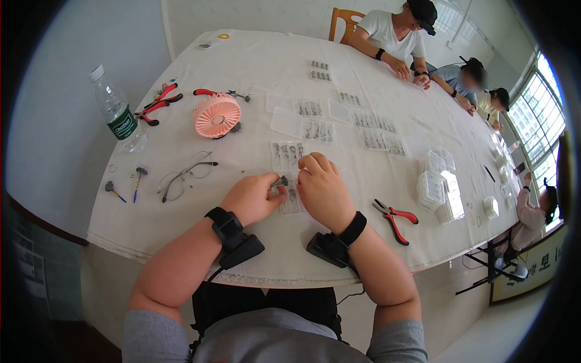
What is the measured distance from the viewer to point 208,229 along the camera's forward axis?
0.750 ft

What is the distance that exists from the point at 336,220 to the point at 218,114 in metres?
0.258

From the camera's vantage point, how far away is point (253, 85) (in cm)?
46.5

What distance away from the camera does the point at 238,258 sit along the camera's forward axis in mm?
247

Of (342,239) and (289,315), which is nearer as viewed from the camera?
(342,239)

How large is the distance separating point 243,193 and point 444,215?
0.462m

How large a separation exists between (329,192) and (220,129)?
229mm

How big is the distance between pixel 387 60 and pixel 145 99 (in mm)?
997

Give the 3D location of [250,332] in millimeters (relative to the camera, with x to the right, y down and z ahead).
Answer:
(-67, 276, 239)

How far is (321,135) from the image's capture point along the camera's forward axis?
406 mm

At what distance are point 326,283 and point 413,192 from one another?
29.3 cm

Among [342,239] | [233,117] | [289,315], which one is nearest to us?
[342,239]

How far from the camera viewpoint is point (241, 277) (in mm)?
254

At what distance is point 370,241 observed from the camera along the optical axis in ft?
0.766

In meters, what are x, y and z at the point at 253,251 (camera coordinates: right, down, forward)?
(-0.052, 0.109, 0.257)

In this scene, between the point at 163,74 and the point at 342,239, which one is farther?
the point at 163,74

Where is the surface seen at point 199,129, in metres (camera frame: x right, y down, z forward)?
(-0.156, -0.085, 0.293)

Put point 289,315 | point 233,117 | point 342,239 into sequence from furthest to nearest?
point 289,315 > point 233,117 > point 342,239

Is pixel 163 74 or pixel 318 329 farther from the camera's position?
pixel 163 74

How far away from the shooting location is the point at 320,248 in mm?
260

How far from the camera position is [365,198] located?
1.157ft

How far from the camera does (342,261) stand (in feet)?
0.855

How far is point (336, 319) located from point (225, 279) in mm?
369
